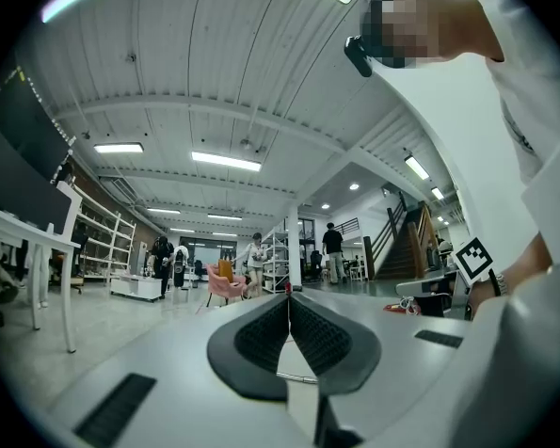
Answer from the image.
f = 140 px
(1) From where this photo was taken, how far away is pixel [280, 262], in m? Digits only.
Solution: 4.11
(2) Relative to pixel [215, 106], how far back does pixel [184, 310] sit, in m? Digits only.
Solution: 0.43
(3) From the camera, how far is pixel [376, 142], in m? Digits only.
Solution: 2.22
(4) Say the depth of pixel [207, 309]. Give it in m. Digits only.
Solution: 2.22
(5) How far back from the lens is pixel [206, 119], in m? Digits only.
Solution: 1.86
